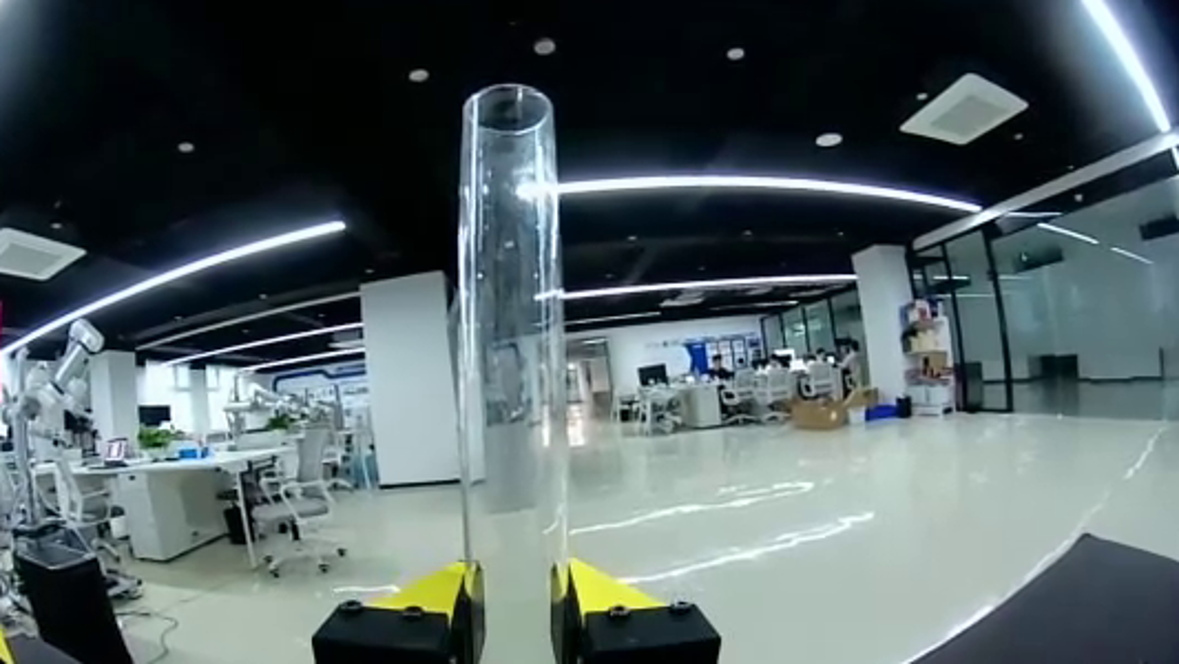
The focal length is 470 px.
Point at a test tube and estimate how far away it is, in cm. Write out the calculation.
Location: (507, 233)
Endpoints: (463, 480), (567, 477)
Size in pixels = sqrt((567 - 463)^2 + (480 - 477)^2) = 104 px
Real size ≈ 2.2 cm
Depth = focal length * real size / size in pixels = 470 * 2.2 / 104 = 9.9 cm
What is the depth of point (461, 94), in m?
2.385
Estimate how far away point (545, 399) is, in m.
0.093
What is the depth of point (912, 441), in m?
3.639
